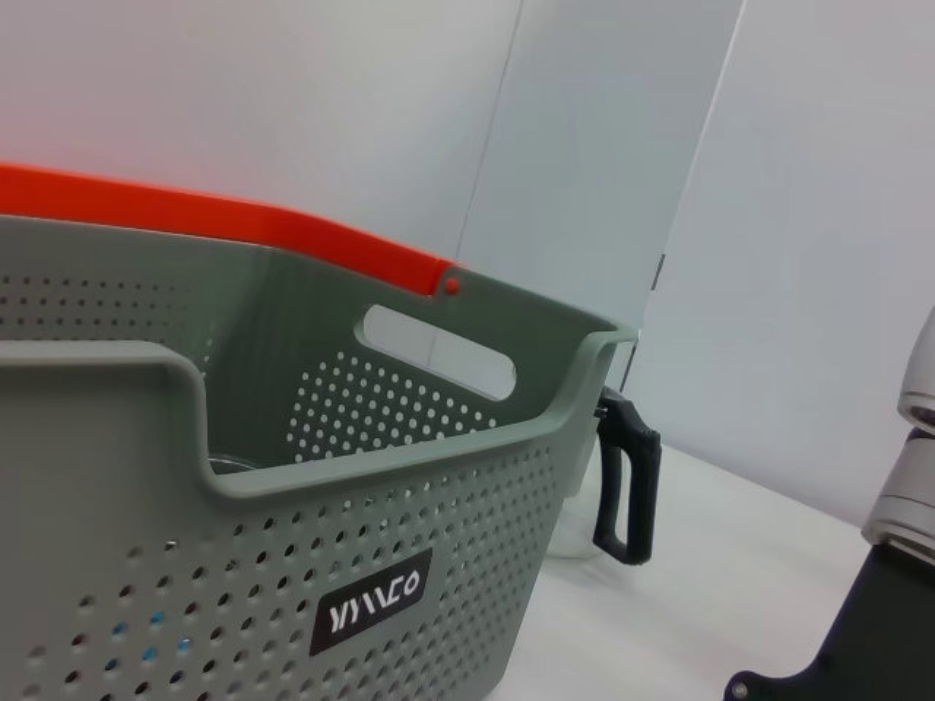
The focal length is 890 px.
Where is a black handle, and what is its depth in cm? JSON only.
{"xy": [621, 430], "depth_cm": 59.6}
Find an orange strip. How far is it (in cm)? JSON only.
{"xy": [40, 193], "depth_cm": 42.3}
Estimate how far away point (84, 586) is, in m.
0.205
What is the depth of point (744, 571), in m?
0.696
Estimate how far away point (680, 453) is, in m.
0.990
